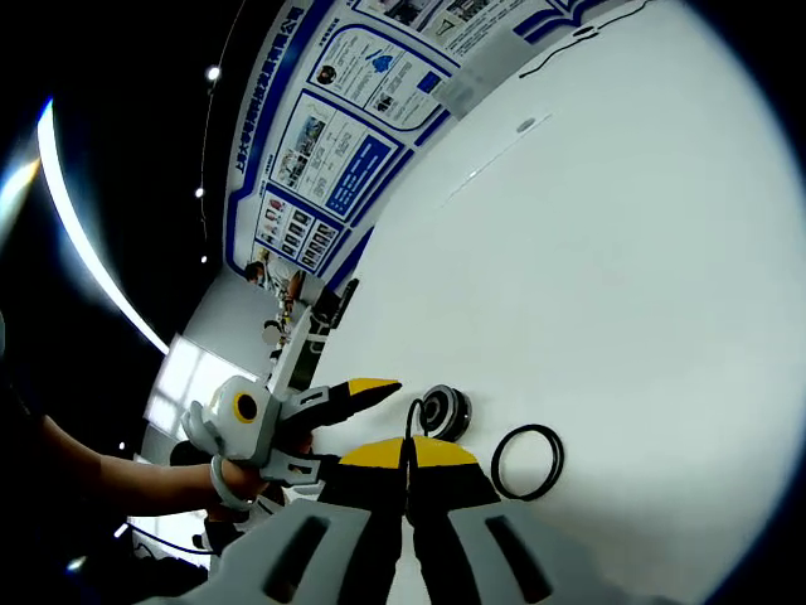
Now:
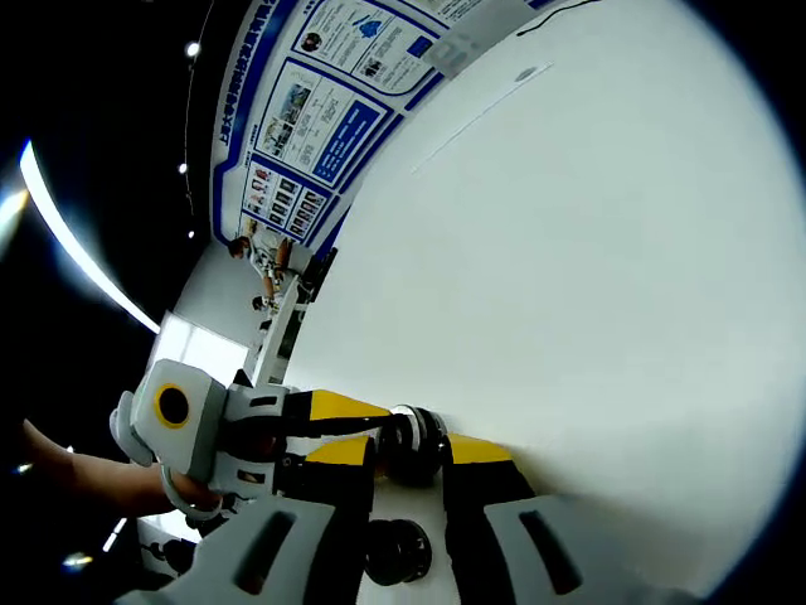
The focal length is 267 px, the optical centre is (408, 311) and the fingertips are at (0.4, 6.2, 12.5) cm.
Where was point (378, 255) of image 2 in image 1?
[401, 285]
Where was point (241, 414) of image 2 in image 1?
[293, 411]
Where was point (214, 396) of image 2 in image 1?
[273, 401]
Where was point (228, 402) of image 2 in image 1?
[282, 406]
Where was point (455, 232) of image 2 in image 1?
[468, 267]
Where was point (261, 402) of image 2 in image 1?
[309, 398]
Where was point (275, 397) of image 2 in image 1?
[321, 392]
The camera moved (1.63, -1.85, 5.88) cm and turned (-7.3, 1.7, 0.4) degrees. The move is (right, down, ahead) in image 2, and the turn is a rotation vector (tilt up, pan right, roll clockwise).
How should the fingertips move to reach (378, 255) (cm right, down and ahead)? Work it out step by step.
Same point in image 1: (401, 285)
Lens distortion: small
Without the rotation = (401, 285) rotated by (7.3, -1.7, -0.4) degrees = (393, 250)
Shift in x = 393 − 378 = 15 px
Pixels from centre = 393 − 408 = -15 px
Depth = (focal length × move right − pixels from centre × move ahead) / shift = (267 × 1.63 − (-15) × 5.88) / 15 = (435.21 − (-88.2)) / 15 = 523.41 / 15 = 34.9 cm
Right of the camera = (x − centre x) × depth / focal length = (378 − 408) × 34.9 / 267 = -3.9 cm
Down from the camera = (y − centre y) × depth / focal length = (255 − 311) × 34.9 / 267 = -7.3 cm
Offset = (right, down, depth) − fingertips = (-3.9, -7.3, 34.9) − (0.4, 6.2, 12.5) = (-4.3, -13.5, 22.4) cm
If I closed now, would that point be between the fingertips? no
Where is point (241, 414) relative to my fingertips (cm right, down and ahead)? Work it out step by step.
Same point in image 1: (293, 411)
Lens distortion: too large to triangulate
Depth by eye ≈ 14.3 cm
Right of the camera ≈ -11.2 cm
Down from the camera ≈ 6.9 cm
Offset = (right, down, depth) − fingertips = (-11.2, 6.9, 14.3) − (0.4, 6.2, 12.5) = (-11.6, 0.7, 1.8) cm
If I closed now, would that point be between the fingertips? no
